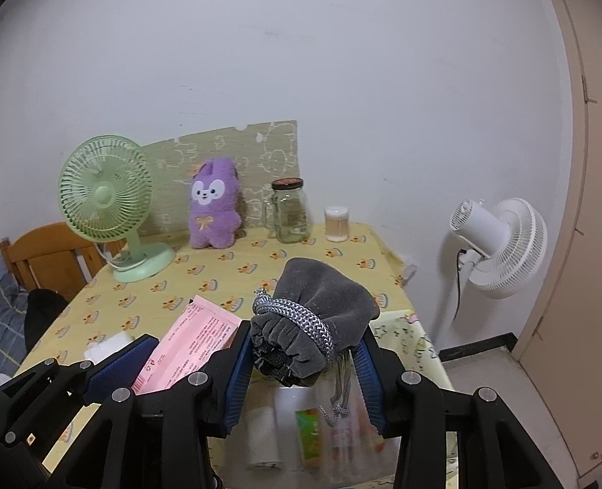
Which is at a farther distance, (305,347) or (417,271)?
(417,271)

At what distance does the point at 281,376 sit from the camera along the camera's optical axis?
0.094 meters

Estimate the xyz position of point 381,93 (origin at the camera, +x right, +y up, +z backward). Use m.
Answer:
(0.201, 0.388, -0.571)

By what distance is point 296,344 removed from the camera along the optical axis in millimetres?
90

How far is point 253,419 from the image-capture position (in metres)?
0.206

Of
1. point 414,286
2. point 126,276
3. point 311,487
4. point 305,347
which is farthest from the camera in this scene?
point 414,286

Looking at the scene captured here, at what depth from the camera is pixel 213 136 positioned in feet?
2.010

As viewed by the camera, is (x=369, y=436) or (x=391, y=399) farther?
(x=369, y=436)

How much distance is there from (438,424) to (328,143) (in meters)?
0.654

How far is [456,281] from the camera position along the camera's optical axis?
25.48 inches

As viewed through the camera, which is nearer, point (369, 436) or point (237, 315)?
point (369, 436)

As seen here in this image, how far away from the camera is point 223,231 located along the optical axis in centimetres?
59.9

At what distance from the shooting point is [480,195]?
2.224 feet

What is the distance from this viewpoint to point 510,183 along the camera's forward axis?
25.73 inches

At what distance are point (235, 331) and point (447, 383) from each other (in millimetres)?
149

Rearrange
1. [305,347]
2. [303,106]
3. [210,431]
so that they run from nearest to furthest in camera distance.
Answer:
[210,431] → [305,347] → [303,106]

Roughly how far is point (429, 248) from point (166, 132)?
83.6cm

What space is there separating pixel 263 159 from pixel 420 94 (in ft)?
1.491

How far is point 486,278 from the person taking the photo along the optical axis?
55.0 centimetres

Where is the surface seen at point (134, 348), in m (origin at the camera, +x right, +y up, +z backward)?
(-0.088, -0.053, -0.111)

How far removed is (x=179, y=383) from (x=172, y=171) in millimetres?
697

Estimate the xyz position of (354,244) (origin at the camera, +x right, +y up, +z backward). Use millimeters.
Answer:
(119, 1, -581)

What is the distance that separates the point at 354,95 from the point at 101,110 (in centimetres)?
72.1
